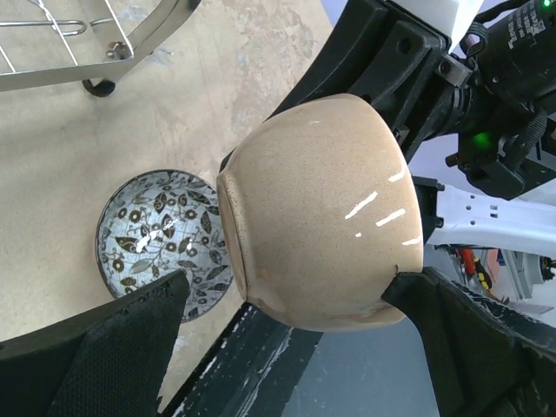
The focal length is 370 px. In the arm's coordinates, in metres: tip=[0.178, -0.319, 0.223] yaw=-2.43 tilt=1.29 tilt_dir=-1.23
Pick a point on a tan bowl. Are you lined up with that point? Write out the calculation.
Tan bowl: at (321, 219)
Spot straight below the gripper: (89, 294)
Gap right in the image ≈ -0.011 m (as if seen from straight overhead; perspective puts the point's pixel right of the landing spot)
Gap up in the image ≈ 0.018 m
Image right, in the arm's axes = (cos(yaw), sin(yaw)) = (cos(-2.43), sin(-2.43)) = (-0.757, -0.653)
Image up, in the arm's axes = (-sin(yaw), cos(yaw)) = (0.653, -0.757)
Move = gap right · image right + gap up · image up = -0.011 · (-0.757, -0.653) + 0.018 · (0.653, -0.757) = (0.020, -0.006) m
New position = tip + move = (0.178, -0.319) + (0.020, -0.006) = (0.198, -0.325) m
Distance to move = √(0.020² + (-0.006)²) = 0.021 m
Lined up (within 0.02 m)? 0.021 ≥ 0.02, so no
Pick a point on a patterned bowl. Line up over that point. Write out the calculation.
Patterned bowl: at (159, 238)
Spot straight below the gripper: (89, 294)
Gap right in the image ≈ 0.046 m
Gap up in the image ≈ 0.050 m
Image right, in the arm's axes = (cos(yaw), sin(yaw)) = (cos(-2.43), sin(-2.43)) = (-0.757, -0.653)
Image up, in the arm's axes = (-sin(yaw), cos(yaw)) = (0.653, -0.757)
Move = gap right · image right + gap up · image up = 0.046 · (-0.757, -0.653) + 0.050 · (0.653, -0.757) = (-0.002, -0.068) m
New position = tip + move = (0.178, -0.319) + (-0.002, -0.068) = (0.176, -0.387) m
Distance to move = √((-0.002)² + (-0.068)²) = 0.068 m
Lined up before the move (within 0.02 m)? 0.068 ≥ 0.02, so no
